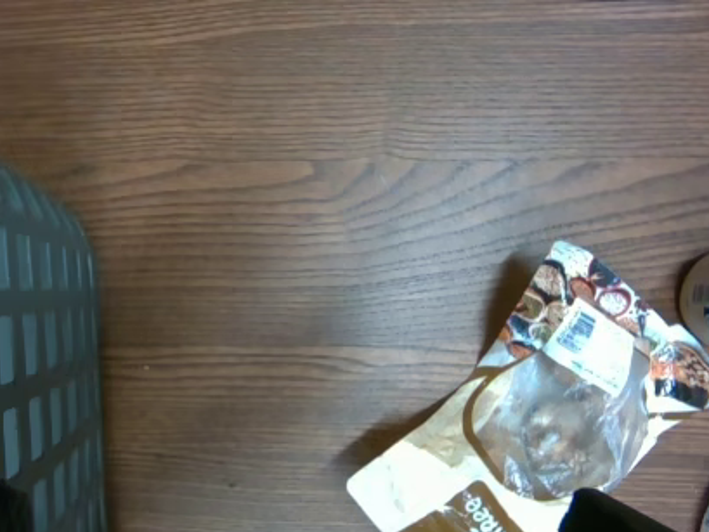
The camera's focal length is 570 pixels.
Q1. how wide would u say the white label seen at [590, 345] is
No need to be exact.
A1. That'd be about 5 cm.

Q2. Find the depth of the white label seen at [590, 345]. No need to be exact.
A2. It's about 32 cm away.

